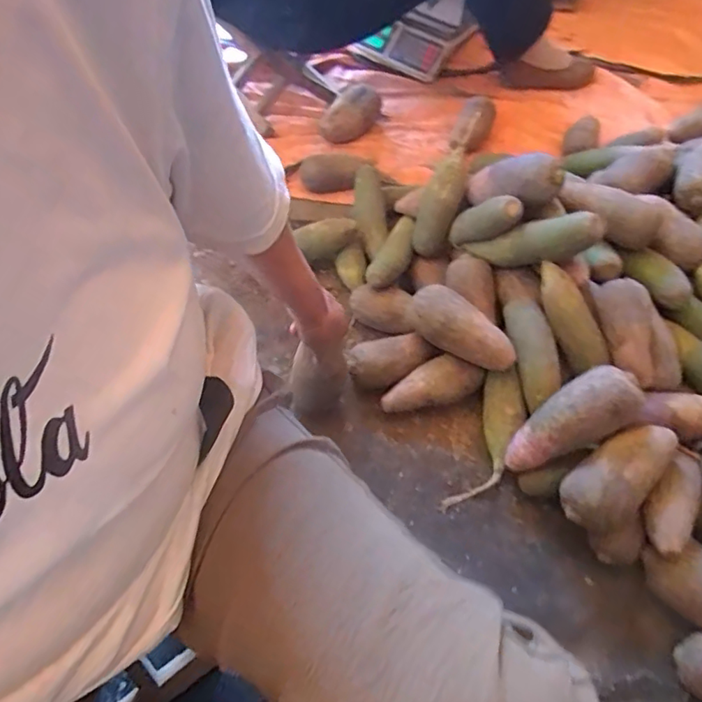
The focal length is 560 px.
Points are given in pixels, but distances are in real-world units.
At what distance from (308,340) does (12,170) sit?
1.558 ft

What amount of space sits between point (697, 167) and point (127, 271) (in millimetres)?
935

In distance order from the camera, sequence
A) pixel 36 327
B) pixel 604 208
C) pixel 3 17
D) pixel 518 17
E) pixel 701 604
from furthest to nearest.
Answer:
pixel 518 17, pixel 604 208, pixel 701 604, pixel 36 327, pixel 3 17

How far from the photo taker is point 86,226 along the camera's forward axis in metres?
0.21

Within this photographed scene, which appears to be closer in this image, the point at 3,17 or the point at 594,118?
the point at 3,17

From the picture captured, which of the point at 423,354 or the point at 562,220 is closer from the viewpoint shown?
the point at 562,220

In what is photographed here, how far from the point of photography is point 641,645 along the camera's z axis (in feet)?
2.19

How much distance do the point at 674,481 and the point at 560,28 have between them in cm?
116.3

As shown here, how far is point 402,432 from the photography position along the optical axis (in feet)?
2.72

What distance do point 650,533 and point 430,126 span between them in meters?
0.87

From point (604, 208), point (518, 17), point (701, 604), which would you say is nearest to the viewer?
point (701, 604)

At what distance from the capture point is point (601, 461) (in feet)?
2.23

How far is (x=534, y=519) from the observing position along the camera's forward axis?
2.468 ft

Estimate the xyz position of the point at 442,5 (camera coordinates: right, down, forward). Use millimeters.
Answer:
(189, -717, 1154)

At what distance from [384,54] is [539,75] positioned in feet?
1.14

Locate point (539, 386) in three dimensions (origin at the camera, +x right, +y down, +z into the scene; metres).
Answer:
(0.259, 0.048, 0.764)

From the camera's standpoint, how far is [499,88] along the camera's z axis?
126.0 cm

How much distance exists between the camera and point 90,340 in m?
0.23

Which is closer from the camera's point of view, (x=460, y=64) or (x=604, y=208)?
(x=604, y=208)

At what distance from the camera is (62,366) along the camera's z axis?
8.85 inches

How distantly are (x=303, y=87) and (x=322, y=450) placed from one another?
968 millimetres

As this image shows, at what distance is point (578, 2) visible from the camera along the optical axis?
53.16 inches

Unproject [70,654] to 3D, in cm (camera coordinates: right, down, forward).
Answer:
(-15.6, 16.9, 31.0)
